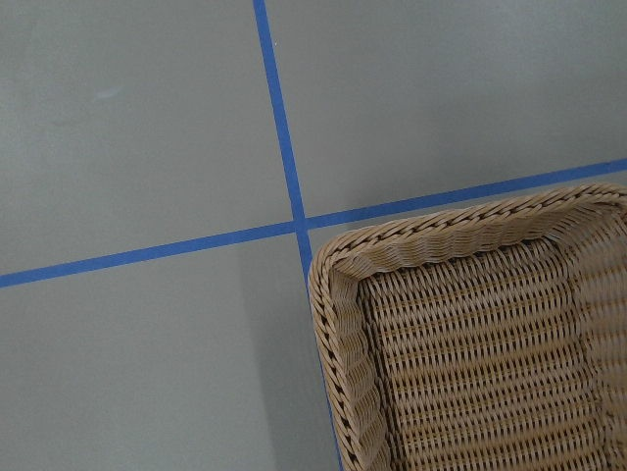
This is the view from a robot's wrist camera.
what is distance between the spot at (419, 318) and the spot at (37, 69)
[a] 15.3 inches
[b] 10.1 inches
a

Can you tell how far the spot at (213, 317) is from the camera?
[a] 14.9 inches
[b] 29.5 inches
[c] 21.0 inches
a

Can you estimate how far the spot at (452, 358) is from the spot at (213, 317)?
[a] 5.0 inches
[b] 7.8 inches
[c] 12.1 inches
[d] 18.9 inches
b

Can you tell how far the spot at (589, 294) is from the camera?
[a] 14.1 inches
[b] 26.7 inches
a

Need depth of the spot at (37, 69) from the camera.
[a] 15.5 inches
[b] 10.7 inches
a

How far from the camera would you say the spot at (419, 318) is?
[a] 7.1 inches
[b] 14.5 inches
b

